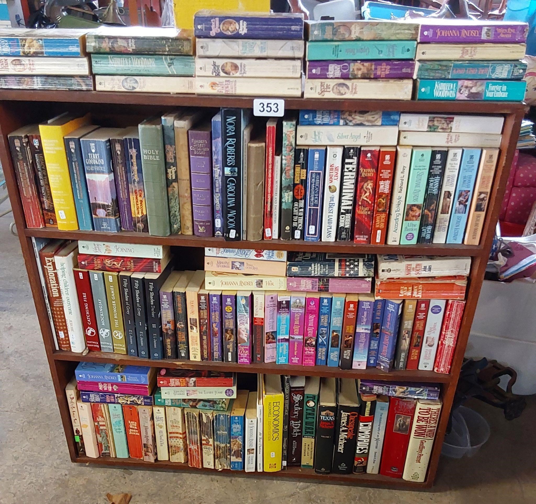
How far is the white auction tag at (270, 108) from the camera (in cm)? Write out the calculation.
Opposite edges: (253, 107), (284, 108)
Physical span ≈ 7.4 cm
Span in the image = √((284 − 253)² + (108 − 107)²) = 31 px
Focal length ≈ 480 px
Depth = focal length × physical span ÷ span in the image = 480 × 7.4 ÷ 31 = 114.6 cm
